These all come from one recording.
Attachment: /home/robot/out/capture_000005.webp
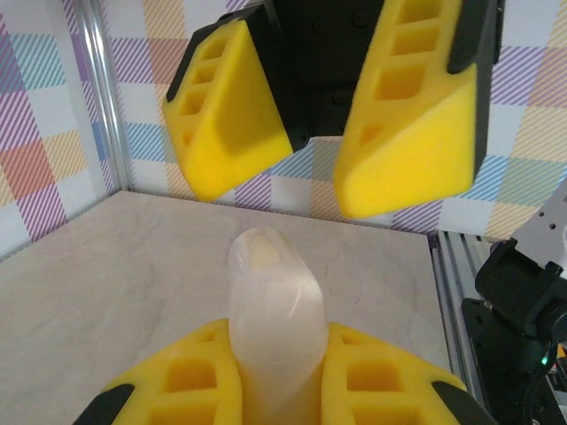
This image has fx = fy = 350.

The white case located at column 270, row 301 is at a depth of 2.6 inches.
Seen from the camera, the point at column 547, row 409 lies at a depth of 14.1 inches.
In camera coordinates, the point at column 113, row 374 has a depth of 15.5 inches.
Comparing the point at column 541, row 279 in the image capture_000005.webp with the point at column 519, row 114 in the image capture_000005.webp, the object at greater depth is the point at column 519, row 114 in the image capture_000005.webp.
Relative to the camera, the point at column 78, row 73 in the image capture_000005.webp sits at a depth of 28.0 inches.
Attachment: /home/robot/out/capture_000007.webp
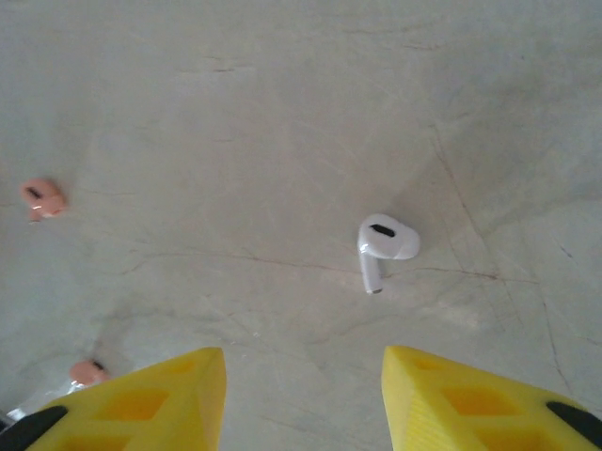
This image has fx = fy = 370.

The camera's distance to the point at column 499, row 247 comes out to 5.0 inches.
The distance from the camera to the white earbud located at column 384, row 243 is 5.1 inches.
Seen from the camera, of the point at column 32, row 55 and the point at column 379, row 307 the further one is the point at column 32, row 55.
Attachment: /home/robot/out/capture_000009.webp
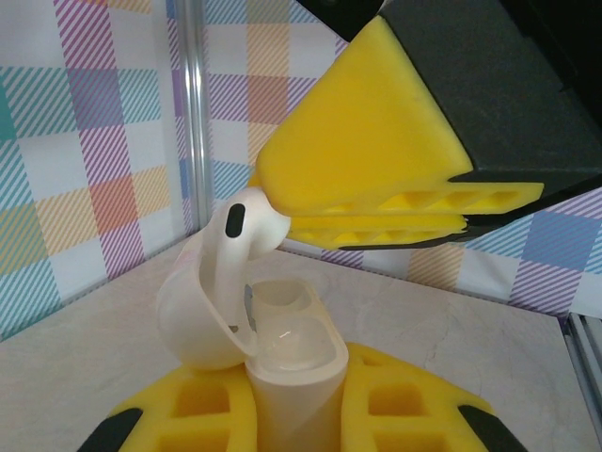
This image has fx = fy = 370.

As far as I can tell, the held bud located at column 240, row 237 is 2.8 inches from the camera.
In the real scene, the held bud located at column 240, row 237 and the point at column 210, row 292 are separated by 0.5 inches, point to point.
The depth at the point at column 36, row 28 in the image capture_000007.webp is 6.7 inches.
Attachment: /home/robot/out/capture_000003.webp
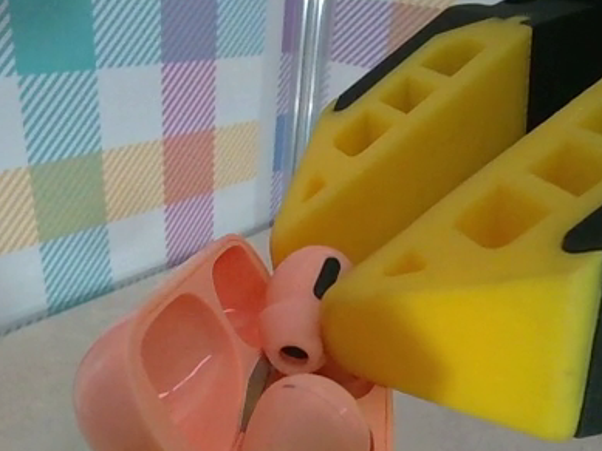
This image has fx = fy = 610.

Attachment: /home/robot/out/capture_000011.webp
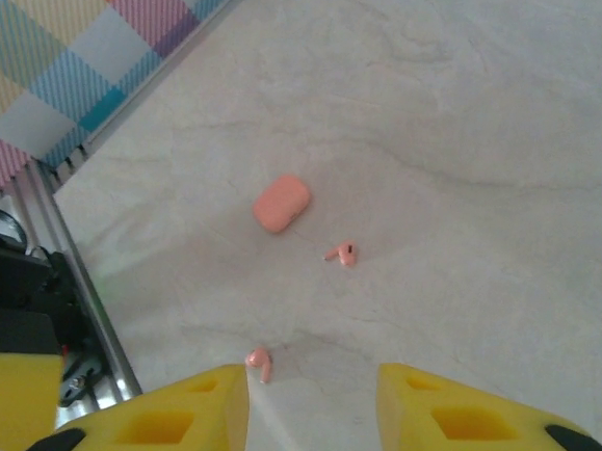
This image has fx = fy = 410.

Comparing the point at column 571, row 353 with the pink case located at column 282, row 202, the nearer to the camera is the point at column 571, row 353.
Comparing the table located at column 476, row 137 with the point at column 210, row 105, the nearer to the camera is the table located at column 476, row 137.
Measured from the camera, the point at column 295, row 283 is 15.5 inches away.
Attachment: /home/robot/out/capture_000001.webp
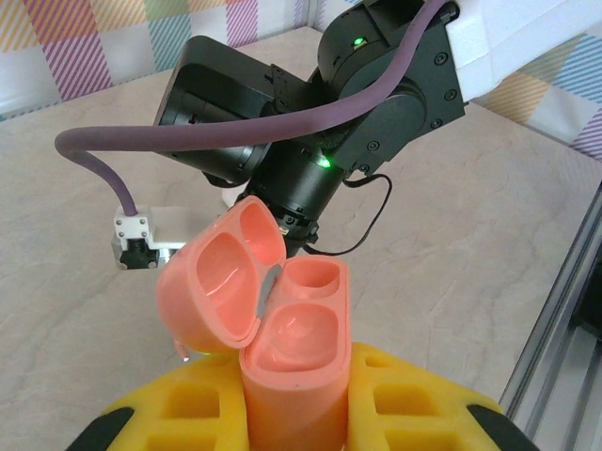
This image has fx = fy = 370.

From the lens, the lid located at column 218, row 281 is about 3.1 inches away.
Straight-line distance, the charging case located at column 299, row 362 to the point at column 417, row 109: 5.9 inches.
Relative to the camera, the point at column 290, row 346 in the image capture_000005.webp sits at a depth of 2.5 inches.
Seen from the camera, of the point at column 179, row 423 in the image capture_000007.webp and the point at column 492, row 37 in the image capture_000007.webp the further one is the point at column 492, row 37 in the image capture_000007.webp.
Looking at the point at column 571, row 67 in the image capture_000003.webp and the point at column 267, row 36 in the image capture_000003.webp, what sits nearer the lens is the point at column 571, row 67 in the image capture_000003.webp.
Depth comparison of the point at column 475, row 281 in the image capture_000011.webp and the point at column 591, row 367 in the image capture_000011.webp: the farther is the point at column 475, row 281 in the image capture_000011.webp.
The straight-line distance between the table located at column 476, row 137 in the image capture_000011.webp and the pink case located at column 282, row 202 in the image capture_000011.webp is 7.6 inches.
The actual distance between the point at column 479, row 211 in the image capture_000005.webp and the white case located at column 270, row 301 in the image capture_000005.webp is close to 28.1 inches.
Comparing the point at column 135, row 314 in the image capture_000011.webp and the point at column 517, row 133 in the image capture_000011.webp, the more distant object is the point at column 135, row 314 in the image capture_000011.webp.
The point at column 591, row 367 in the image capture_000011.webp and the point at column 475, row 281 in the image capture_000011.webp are 3.8 inches apart.
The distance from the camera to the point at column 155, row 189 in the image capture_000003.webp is 30.3 inches.
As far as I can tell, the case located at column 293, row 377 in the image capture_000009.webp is 2.6 inches from the camera.
